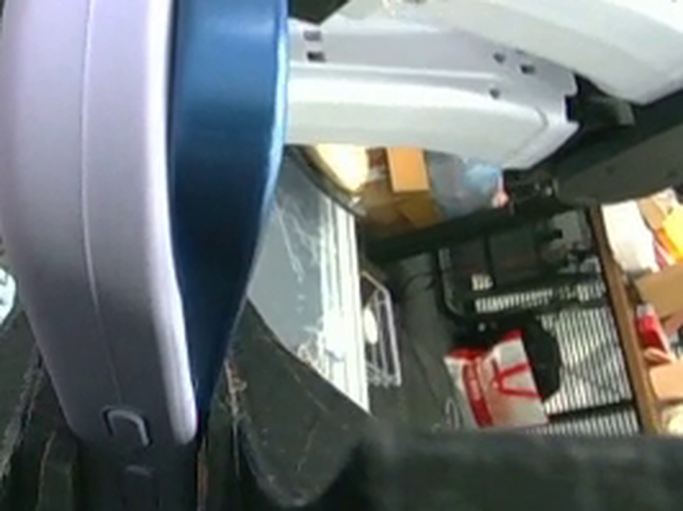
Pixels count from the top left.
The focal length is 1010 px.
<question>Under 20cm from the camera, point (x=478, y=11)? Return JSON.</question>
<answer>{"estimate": false}</answer>
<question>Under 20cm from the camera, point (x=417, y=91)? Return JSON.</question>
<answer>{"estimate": false}</answer>
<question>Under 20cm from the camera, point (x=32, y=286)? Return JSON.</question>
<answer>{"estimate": true}</answer>
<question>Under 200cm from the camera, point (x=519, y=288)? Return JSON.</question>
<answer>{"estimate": false}</answer>
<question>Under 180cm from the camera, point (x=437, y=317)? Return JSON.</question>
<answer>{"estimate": false}</answer>
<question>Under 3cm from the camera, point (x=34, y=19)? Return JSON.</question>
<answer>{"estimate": false}</answer>
